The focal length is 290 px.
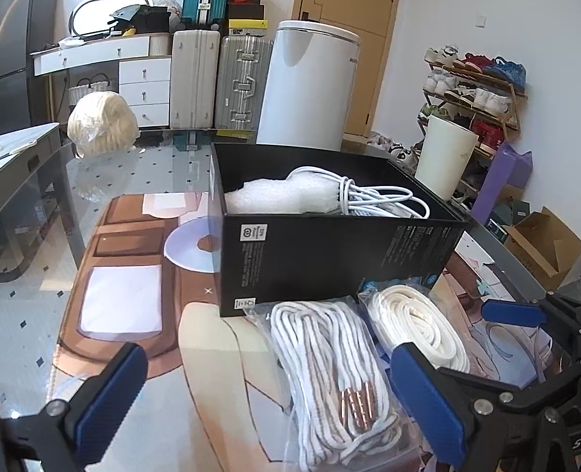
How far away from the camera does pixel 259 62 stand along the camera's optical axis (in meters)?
1.638

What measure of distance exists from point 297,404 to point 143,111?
6.611 feet

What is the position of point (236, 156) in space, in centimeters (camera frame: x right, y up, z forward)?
(-4.4, 6.6, 23.4)

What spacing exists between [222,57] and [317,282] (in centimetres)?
186.7

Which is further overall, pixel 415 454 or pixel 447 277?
pixel 447 277

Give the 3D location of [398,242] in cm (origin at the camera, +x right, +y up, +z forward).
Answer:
(7.0, -0.3, 17.9)

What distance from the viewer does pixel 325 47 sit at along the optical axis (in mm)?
353

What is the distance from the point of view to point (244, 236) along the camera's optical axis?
0.143 metres

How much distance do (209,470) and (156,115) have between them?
79.78 inches

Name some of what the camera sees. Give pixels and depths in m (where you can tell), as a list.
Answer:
- shoe rack (475, 88): 1.283 m
- printed mat (200, 372): 0.140 m
- white bin (310, 88): 0.392 m
- white cable (370, 191)
- black box (343, 258): 0.172 m

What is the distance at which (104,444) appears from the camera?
0.183 ft

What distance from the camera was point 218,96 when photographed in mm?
1719

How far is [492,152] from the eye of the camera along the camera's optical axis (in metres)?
1.231

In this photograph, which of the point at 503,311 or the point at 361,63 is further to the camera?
the point at 361,63

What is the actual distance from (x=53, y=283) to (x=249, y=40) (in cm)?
189.4

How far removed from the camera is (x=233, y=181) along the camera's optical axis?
0.803 ft

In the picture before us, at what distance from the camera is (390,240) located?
175 millimetres

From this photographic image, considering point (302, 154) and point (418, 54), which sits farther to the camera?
point (418, 54)
